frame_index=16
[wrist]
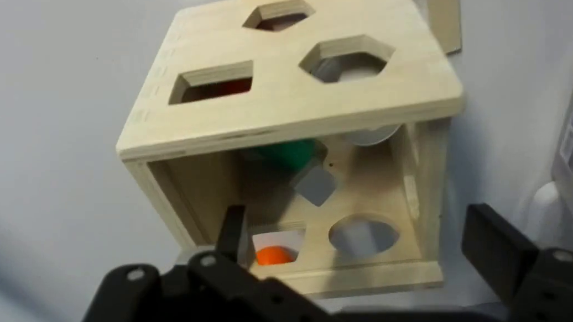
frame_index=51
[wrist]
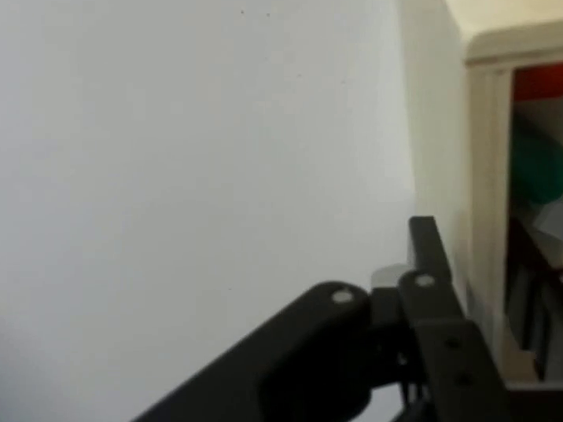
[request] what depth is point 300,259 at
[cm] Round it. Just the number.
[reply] 33
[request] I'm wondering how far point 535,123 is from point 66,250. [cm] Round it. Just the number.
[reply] 25
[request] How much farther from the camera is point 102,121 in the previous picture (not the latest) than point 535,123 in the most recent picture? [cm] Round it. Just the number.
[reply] 8
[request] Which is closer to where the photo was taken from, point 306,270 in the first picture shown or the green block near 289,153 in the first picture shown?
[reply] point 306,270 in the first picture shown
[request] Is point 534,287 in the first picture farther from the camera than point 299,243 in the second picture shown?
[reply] No.
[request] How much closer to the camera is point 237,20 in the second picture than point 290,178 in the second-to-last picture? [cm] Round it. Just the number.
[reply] 6
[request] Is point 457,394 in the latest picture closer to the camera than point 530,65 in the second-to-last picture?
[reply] Yes.
